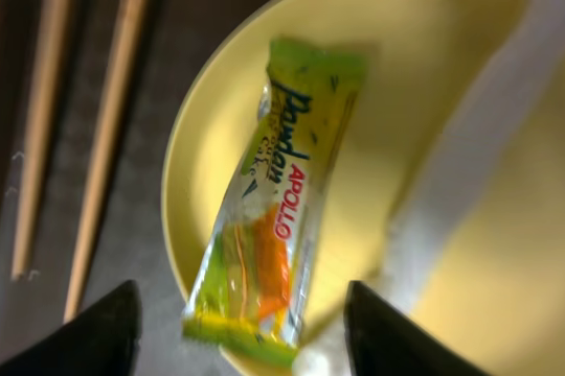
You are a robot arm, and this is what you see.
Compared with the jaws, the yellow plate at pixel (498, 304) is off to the right.
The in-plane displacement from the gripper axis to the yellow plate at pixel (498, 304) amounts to 11.1 cm to the right and 3.5 cm down.
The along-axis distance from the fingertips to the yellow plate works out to 3.9 cm.
